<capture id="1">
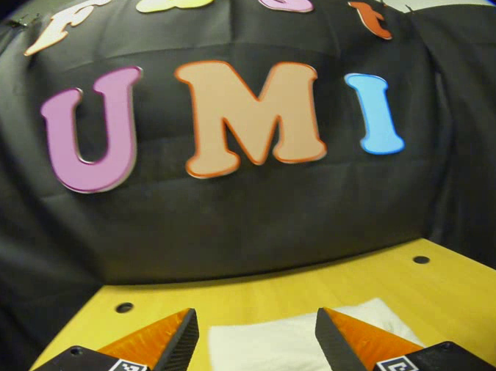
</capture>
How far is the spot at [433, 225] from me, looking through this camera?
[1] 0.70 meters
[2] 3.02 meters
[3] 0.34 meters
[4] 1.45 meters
[1] 0.70 meters
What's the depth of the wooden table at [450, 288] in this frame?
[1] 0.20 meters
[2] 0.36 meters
[2] 0.36 meters
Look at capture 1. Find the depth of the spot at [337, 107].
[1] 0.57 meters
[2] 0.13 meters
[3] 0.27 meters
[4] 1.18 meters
[1] 0.57 meters
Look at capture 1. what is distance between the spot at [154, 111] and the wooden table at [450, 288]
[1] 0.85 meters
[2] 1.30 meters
[1] 0.85 meters
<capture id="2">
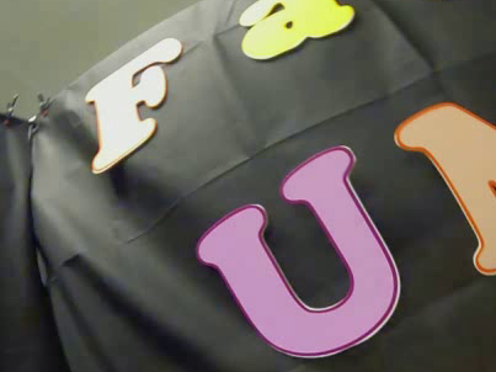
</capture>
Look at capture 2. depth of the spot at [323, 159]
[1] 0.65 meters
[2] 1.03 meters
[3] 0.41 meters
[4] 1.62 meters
[1] 0.65 meters
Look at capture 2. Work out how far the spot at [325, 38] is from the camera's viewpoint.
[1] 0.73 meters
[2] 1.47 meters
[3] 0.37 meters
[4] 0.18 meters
[1] 0.73 meters
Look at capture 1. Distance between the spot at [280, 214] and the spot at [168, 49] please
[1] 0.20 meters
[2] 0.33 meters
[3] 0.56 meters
[3] 0.56 meters
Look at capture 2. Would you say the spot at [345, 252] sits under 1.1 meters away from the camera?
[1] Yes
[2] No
[1] Yes
